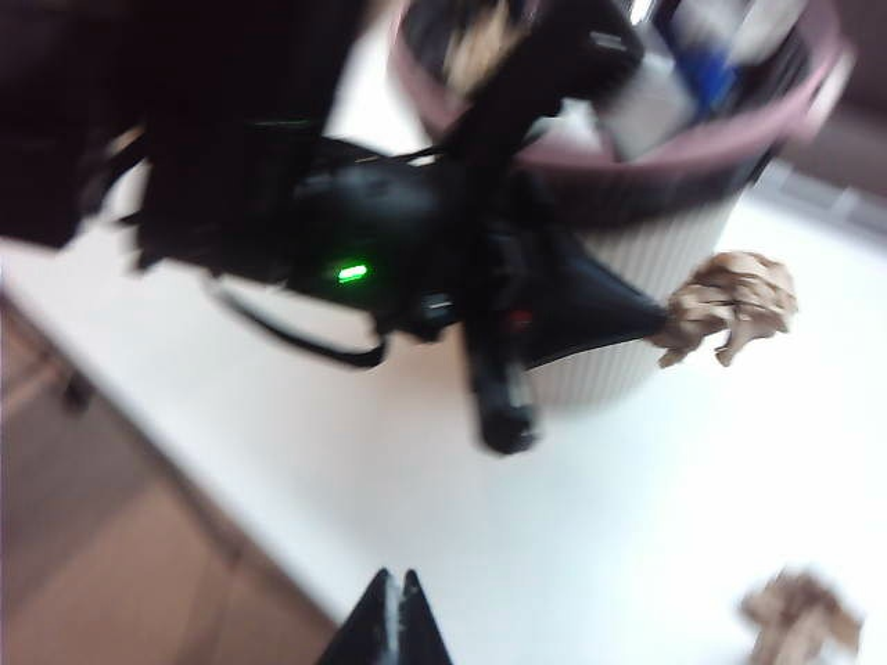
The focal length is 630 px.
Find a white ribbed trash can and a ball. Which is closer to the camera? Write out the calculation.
White ribbed trash can: at (652, 236), depth ≈ 34.6 cm
Ball: at (732, 302), depth ≈ 26.9 cm
Compare the depths: 26.9 < 34.6
Answer: ball
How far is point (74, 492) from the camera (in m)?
1.339
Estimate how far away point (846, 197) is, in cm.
65.5
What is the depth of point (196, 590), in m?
1.190
